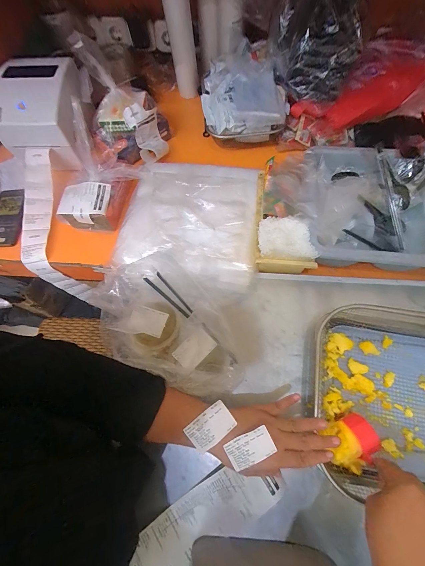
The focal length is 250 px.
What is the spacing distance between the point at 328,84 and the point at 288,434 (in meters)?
0.72

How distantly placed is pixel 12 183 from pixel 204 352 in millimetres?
711

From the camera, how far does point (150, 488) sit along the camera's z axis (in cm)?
40.3

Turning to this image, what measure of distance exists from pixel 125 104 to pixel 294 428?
77.5 cm

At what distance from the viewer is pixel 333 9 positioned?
1.630 ft

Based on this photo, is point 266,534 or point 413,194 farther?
point 413,194

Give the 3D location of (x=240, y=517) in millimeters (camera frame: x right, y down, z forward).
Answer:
(41, 349, 375)

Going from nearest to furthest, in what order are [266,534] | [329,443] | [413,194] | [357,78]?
[329,443], [266,534], [413,194], [357,78]

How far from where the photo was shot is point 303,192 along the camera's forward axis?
50.8 centimetres

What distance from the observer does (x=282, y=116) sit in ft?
1.97

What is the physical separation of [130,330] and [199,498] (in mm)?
282

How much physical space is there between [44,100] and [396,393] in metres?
1.06

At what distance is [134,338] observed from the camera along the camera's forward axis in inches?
15.21

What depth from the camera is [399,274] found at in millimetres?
523

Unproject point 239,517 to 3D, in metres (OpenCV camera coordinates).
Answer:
(0.040, 0.350, 0.375)

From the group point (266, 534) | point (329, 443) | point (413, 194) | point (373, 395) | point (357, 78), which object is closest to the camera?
point (329, 443)

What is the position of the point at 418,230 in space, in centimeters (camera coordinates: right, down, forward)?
(42.6, -10.8, 52.2)

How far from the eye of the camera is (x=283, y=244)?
0.47 m

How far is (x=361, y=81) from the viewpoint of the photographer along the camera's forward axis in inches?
25.16

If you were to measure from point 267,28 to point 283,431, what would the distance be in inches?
34.05

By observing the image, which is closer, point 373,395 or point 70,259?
point 373,395

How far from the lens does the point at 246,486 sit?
380 millimetres

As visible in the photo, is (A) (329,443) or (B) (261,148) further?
(B) (261,148)
